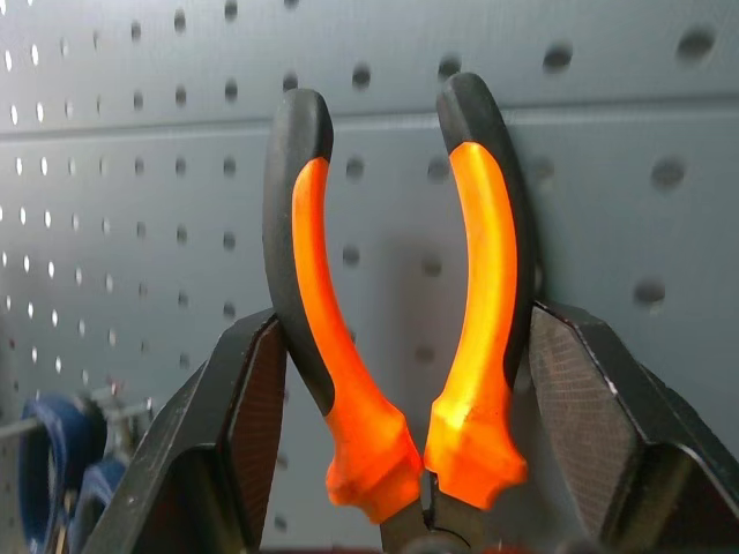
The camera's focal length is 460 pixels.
Find the depth of the orange-and-black-handled pliers near (482, 312). Answer in inches. Reply in plain English.
It's about 3.5 inches away.
From the camera, how far is the spot at pixel (34, 292), in inches? Reply in plain English.
8.9 inches or so.
depth of the spot at pixel (374, 434)
Answer in inches. Reply in plain English.
3.4 inches or so.
Estimate how far from the lens the spot at pixel (127, 211) is. Answer in inches. Reply in plain English.
Roughly 7.1 inches.
How far away from the viewer does the spot at pixel (244, 485) sit, in inches? Reply in plain English.
2.6 inches or so.
Give me the range from the camera to the spot at pixel (111, 449). Answer in inches. Reply in plain English.
Roughly 7.1 inches.
Is it more than 14 inches from the camera to the spot at pixel (239, 165)? (yes/no)
No.
